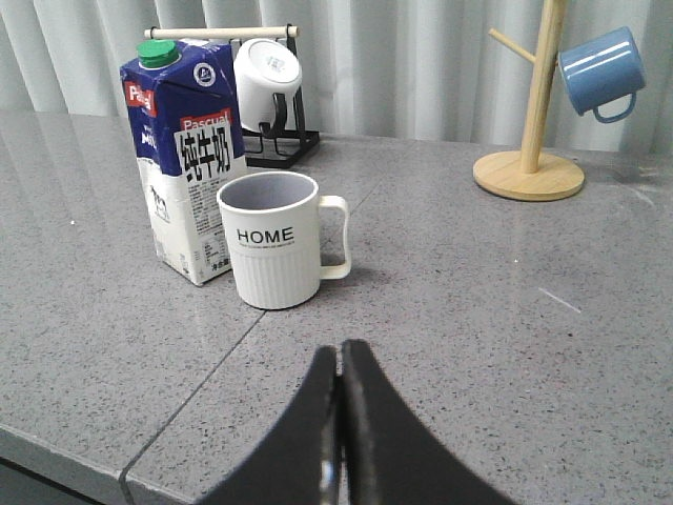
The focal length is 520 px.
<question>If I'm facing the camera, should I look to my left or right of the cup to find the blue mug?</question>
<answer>left</answer>
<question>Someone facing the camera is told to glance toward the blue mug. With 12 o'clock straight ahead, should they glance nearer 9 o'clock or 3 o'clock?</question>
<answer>9 o'clock</answer>
